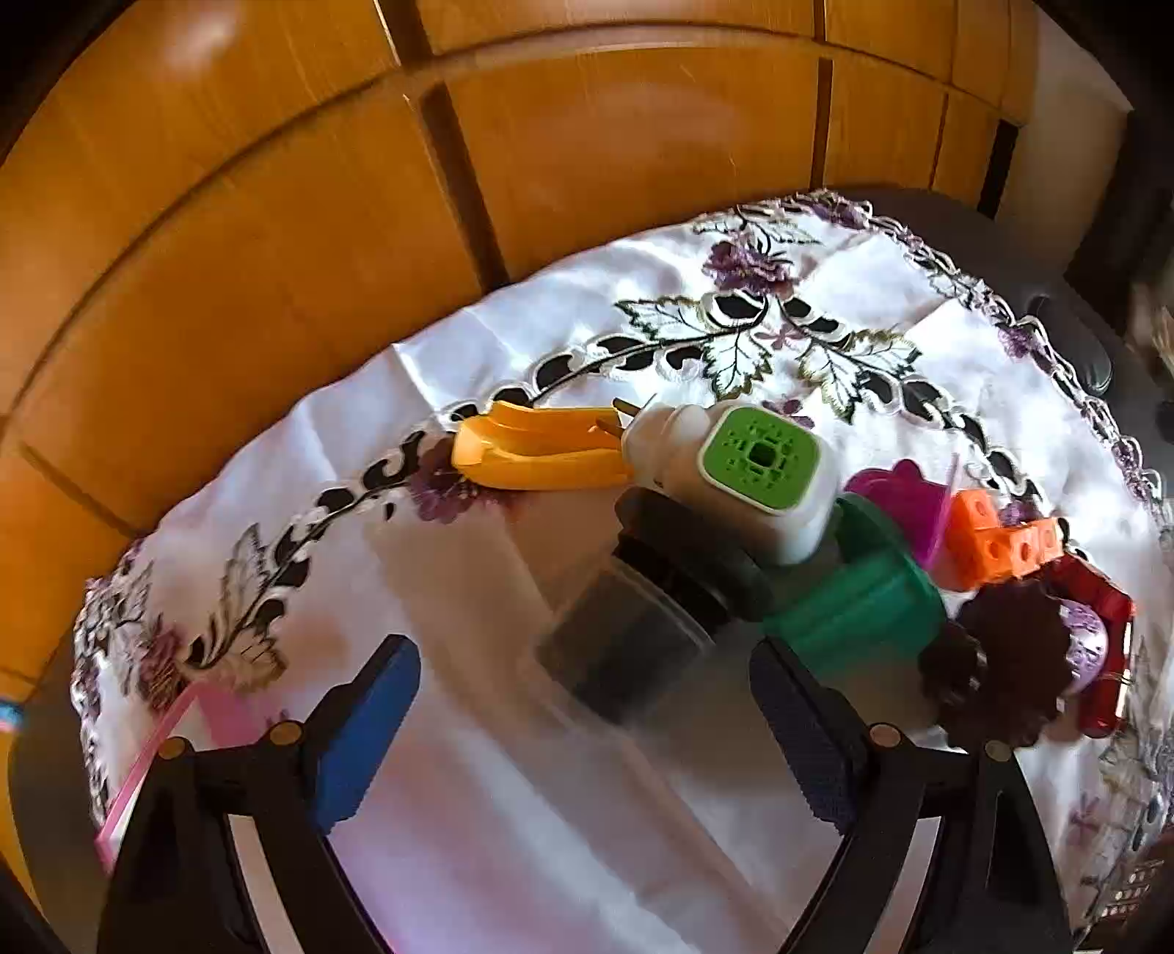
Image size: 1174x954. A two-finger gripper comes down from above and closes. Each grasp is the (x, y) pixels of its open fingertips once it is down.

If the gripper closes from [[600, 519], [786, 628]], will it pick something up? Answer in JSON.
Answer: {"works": true}

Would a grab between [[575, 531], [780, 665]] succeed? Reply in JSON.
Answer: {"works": true}

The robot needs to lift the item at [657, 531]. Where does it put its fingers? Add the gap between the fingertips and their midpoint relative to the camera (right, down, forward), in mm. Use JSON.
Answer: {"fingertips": [[560, 551], [742, 700]], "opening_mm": 77, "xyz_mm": [20, 35, 137]}

